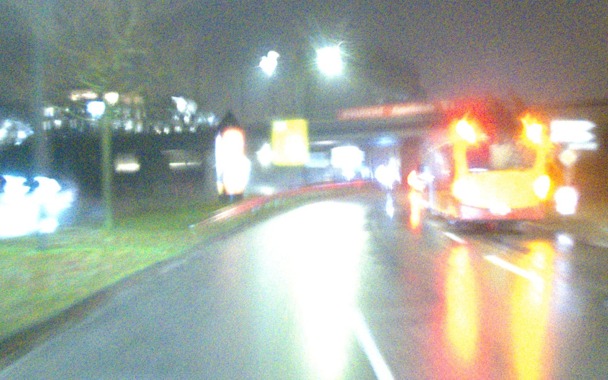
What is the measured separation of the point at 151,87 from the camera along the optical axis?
51.3 ft

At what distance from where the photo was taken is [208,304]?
7653 mm

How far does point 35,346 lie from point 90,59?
41.2 ft

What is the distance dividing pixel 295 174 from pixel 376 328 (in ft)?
130

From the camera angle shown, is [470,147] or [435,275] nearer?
[435,275]

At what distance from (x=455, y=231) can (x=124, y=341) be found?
13013 mm

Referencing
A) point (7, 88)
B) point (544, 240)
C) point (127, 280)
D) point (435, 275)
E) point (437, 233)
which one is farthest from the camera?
point (437, 233)

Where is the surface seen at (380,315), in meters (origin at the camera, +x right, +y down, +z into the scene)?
(0.87, 1.35, 7.12)

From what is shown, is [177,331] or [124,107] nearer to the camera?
[177,331]

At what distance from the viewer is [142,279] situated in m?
9.39

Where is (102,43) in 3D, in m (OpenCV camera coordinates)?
(-5.51, -3.81, 16.99)

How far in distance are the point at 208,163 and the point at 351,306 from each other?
67951 millimetres

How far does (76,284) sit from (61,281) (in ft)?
1.34

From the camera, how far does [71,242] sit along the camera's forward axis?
14443mm

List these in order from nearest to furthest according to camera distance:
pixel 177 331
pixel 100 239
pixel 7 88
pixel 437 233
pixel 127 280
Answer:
pixel 177 331 < pixel 127 280 < pixel 100 239 < pixel 7 88 < pixel 437 233

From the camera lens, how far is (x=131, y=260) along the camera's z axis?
10.5 meters

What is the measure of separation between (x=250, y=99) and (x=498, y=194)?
2971cm

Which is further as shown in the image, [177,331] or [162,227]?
[162,227]

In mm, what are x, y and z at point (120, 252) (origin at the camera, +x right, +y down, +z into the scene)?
(-3479, 1130, 11763)

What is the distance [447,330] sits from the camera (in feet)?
21.4

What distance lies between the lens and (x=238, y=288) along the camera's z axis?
8.75 meters

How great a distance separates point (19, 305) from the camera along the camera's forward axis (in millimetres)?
6778

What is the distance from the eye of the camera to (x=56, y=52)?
55.1 feet
